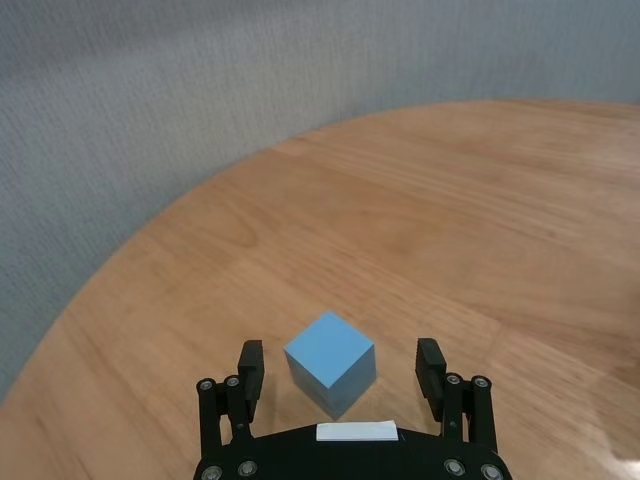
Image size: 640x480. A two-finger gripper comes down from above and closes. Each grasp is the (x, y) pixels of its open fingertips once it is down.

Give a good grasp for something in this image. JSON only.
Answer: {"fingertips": [[277, 435], [376, 319]]}

